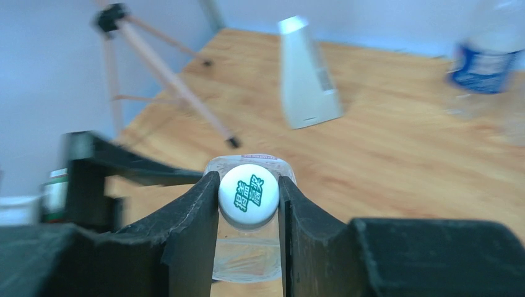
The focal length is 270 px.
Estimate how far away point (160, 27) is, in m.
0.747
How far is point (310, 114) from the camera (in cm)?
51.0
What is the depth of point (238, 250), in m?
0.155
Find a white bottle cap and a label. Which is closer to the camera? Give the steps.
White bottle cap: at (248, 188), depth ≈ 12.4 cm
Label: at (481, 68), depth ≈ 35.7 cm
Comparison: 12.4 < 35.7
Closer to the camera: white bottle cap
